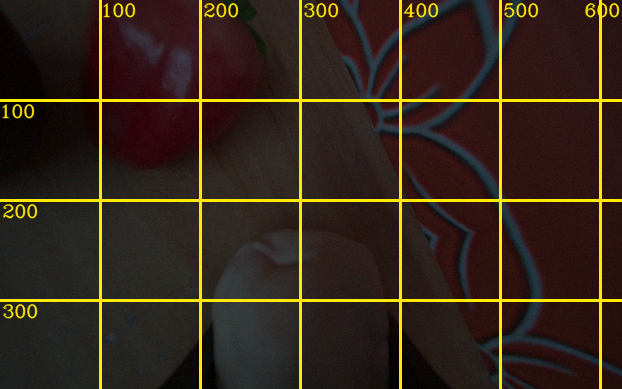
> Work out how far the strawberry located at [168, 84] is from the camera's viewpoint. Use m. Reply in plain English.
The camera sees the strawberry located at [168, 84] at a depth of 0.076 metres.
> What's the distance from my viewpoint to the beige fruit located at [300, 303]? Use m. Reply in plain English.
From where the picture was taken, the beige fruit located at [300, 303] is about 0.061 metres away.
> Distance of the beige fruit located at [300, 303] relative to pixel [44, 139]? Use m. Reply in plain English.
As the crow flies, pixel [44, 139] to the beige fruit located at [300, 303] is 0.114 metres.
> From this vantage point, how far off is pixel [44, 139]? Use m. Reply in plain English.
The range from the camera to pixel [44, 139] is 0.085 metres.
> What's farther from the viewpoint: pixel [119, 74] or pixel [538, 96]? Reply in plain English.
Between pixel [119, 74] and pixel [538, 96], the one lying at greater depth is pixel [538, 96].
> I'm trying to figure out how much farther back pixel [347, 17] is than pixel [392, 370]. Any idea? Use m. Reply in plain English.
The range offset of pixel [347, 17] beyond pixel [392, 370] is 0.118 metres.
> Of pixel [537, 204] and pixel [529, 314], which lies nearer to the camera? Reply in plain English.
Between pixel [537, 204] and pixel [529, 314], the lens is nearest to pixel [537, 204].
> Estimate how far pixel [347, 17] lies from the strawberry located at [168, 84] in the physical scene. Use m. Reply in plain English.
The straight-line distance between the strawberry located at [168, 84] and pixel [347, 17] is 0.171 metres.
